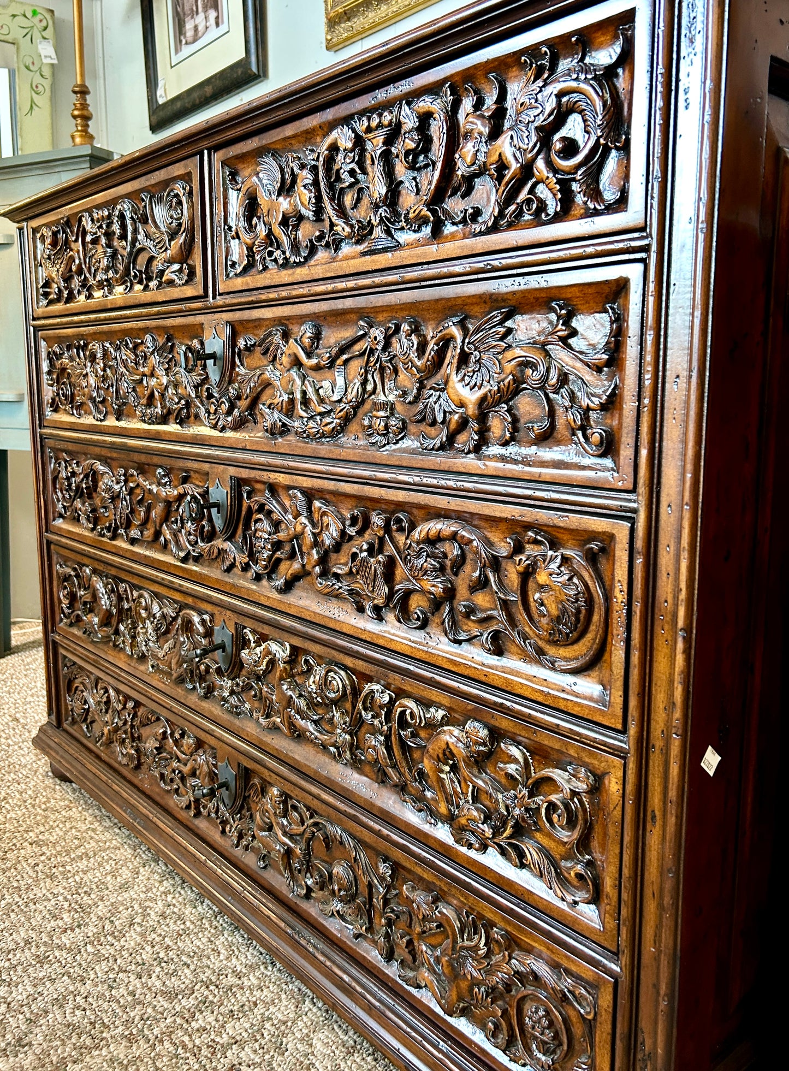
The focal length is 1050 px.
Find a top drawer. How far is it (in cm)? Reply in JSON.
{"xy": [121, 247], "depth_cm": 169.9}
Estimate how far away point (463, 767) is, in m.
1.17
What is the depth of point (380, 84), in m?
1.17
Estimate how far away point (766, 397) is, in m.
1.02
